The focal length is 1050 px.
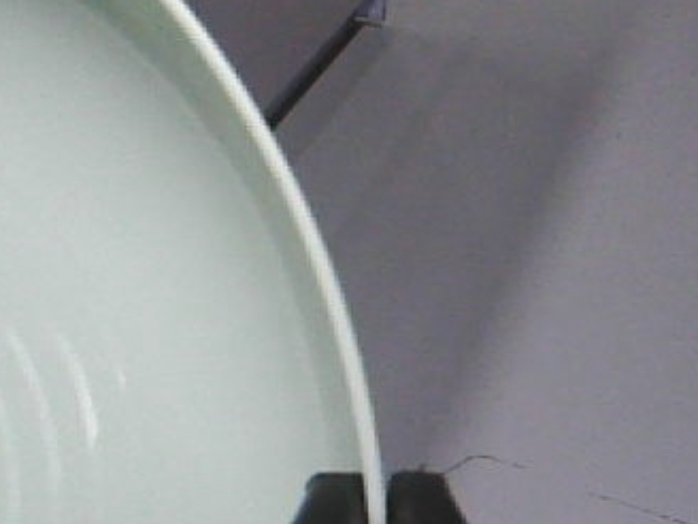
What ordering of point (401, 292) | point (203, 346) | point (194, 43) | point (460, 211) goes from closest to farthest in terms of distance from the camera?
point (194, 43)
point (203, 346)
point (401, 292)
point (460, 211)

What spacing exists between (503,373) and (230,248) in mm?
1390

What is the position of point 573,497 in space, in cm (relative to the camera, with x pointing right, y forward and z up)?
(28.6, 132.8, -30.1)

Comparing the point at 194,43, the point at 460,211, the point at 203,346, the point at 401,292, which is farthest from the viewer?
the point at 460,211

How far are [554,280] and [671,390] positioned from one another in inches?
10.85

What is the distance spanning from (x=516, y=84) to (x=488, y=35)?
0.220 metres

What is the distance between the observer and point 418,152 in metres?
1.947

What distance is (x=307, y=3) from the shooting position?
191.4 centimetres

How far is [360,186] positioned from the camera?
6.104 feet

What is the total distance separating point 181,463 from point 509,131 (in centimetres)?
191.6

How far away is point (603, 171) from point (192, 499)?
1840 millimetres

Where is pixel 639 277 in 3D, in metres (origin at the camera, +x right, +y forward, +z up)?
(0.466, 1.673, -0.026)

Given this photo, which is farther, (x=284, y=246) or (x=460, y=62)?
(x=460, y=62)

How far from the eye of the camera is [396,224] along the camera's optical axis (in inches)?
69.83

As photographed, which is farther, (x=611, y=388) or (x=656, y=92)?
(x=656, y=92)

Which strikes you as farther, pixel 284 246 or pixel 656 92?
pixel 656 92

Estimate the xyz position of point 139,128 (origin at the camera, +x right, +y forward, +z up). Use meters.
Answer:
(-0.029, 0.146, 0.018)

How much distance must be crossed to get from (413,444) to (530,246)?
48.4cm

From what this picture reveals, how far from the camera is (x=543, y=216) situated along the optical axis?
5.890 feet

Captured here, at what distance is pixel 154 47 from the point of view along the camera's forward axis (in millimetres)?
139

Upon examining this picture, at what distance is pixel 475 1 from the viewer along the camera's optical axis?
8.020ft

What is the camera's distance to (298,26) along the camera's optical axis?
1912mm

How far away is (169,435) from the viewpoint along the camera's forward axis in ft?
0.471
